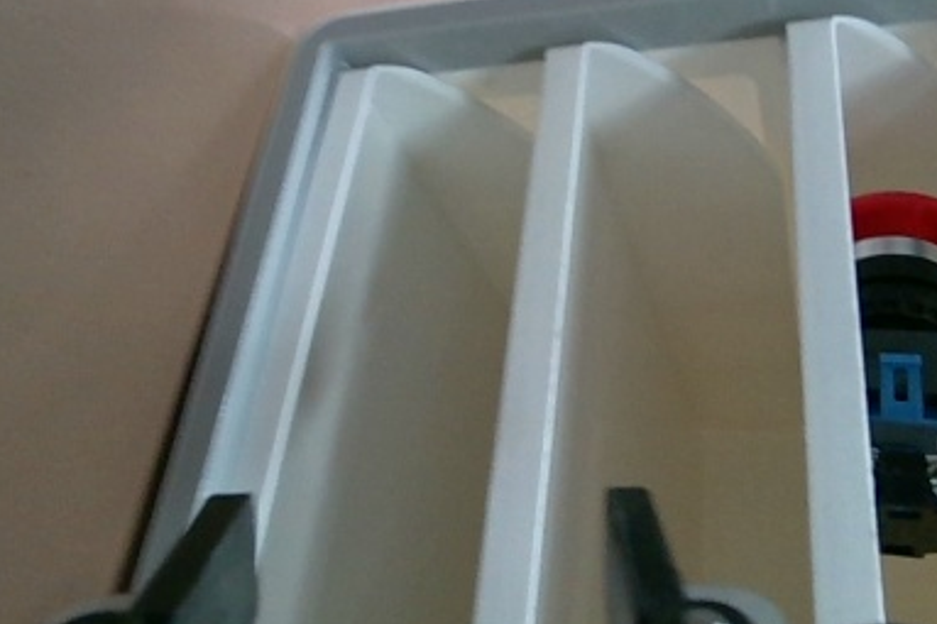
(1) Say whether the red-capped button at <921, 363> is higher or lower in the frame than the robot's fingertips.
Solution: higher
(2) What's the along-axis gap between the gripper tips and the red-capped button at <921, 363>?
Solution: about 38 mm
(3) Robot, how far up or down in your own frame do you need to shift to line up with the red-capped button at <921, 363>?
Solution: 19 mm up
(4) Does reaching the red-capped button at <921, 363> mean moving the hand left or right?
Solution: right
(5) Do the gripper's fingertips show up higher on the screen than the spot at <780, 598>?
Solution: yes
